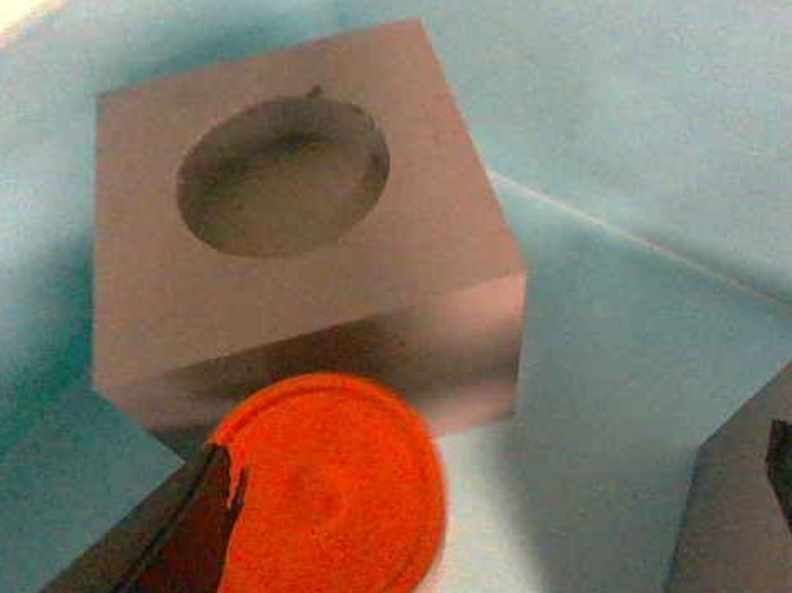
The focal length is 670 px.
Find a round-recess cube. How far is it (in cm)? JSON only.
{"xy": [302, 242], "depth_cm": 15.6}
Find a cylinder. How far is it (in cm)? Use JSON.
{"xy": [327, 501], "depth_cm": 11.7}
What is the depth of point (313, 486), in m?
0.118
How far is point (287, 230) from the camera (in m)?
0.159
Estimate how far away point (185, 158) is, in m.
0.166
